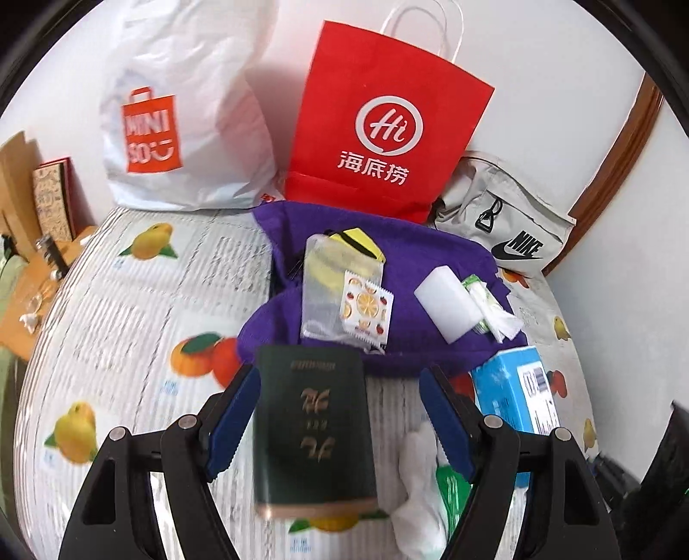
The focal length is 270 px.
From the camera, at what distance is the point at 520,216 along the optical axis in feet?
1.19

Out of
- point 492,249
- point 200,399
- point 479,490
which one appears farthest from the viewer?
point 492,249

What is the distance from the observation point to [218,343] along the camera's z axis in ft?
0.74

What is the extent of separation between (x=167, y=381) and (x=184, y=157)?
22.5 cm

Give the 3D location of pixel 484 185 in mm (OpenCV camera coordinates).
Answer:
(233, -184, 353)

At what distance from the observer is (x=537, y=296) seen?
17.86 inches

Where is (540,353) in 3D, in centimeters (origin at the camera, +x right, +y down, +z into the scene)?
(34.4, 9.2, 35.2)

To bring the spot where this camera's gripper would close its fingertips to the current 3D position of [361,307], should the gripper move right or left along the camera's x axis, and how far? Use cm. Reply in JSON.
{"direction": "right", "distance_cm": 2.2}

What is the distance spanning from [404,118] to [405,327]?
25.6 centimetres

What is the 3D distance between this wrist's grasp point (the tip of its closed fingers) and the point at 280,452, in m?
0.07

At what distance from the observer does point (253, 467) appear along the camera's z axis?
0.13m

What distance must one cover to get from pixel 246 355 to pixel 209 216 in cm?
21.4

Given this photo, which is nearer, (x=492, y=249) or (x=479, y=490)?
(x=479, y=490)

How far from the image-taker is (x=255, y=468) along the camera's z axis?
130 millimetres

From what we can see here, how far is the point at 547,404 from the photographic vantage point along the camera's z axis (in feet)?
0.72

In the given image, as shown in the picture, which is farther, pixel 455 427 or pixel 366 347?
pixel 366 347

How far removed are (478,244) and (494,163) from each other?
0.463ft

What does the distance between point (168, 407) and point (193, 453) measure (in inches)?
6.43

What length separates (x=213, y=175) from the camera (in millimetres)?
258

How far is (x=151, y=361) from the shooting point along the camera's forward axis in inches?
7.58

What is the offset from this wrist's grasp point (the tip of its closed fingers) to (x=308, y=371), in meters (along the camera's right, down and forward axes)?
(-0.021, 0.014, 0.043)

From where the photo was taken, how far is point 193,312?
23.3 cm

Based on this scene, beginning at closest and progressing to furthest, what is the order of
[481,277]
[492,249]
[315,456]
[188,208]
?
[315,456] < [188,208] < [481,277] < [492,249]

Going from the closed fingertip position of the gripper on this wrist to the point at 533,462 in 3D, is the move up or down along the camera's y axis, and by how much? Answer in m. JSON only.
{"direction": "down", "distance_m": 0.018}

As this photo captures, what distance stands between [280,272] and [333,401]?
145 mm

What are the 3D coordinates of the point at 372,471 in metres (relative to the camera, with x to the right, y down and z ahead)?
(0.021, 0.112, 0.146)
